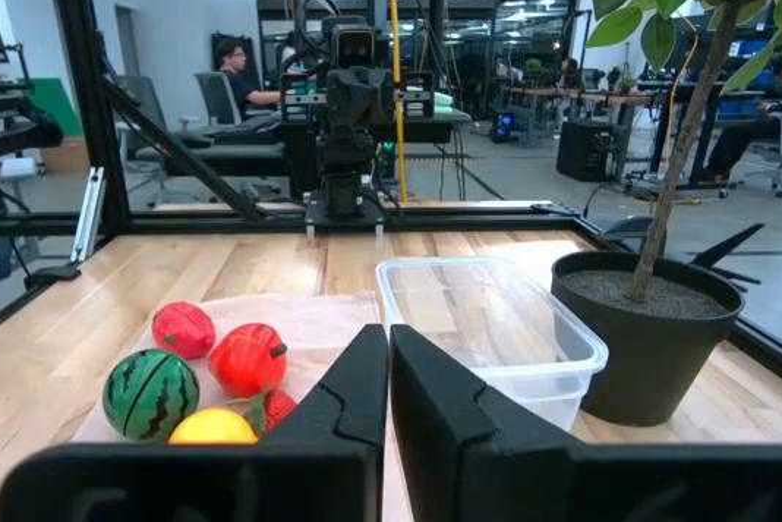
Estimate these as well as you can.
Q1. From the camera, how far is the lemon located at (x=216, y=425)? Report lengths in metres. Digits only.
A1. 0.285

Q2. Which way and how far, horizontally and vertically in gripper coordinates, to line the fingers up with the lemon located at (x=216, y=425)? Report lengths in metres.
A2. left by 0.090 / down by 0.136

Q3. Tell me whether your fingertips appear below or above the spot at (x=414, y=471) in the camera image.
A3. above

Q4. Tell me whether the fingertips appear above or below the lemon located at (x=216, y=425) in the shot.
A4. above

